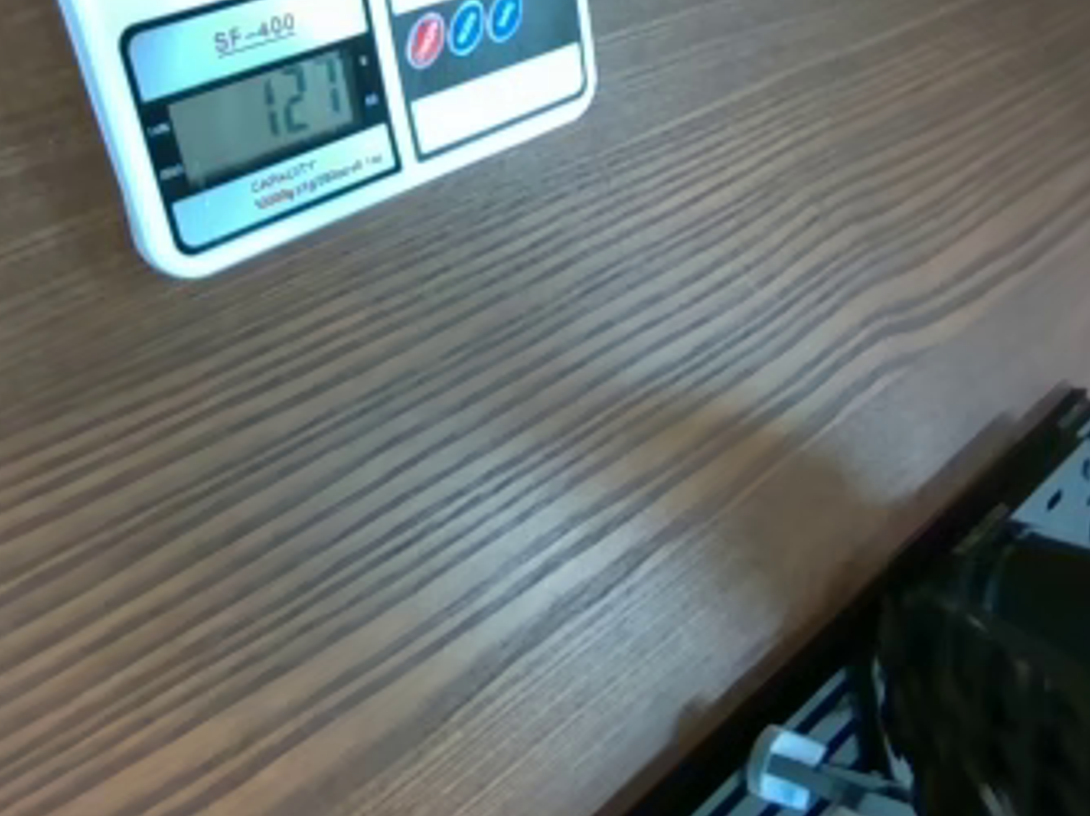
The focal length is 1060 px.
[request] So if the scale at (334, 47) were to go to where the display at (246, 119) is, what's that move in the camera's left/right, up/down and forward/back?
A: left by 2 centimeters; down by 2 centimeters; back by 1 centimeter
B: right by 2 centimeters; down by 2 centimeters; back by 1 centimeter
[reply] A: left by 2 centimeters; down by 2 centimeters; back by 1 centimeter
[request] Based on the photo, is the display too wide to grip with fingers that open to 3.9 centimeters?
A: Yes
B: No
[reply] B: No
